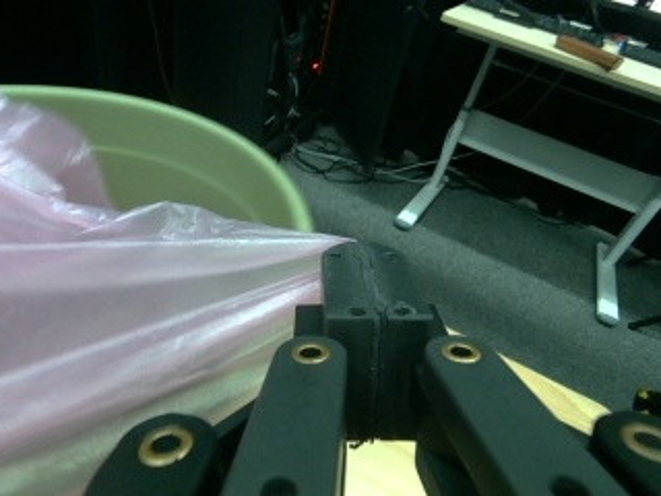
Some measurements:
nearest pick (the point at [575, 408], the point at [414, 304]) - The point at [414, 304]
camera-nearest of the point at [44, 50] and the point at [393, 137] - The point at [44, 50]
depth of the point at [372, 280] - 9 cm
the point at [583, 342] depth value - 146 cm
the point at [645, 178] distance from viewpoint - 166 cm
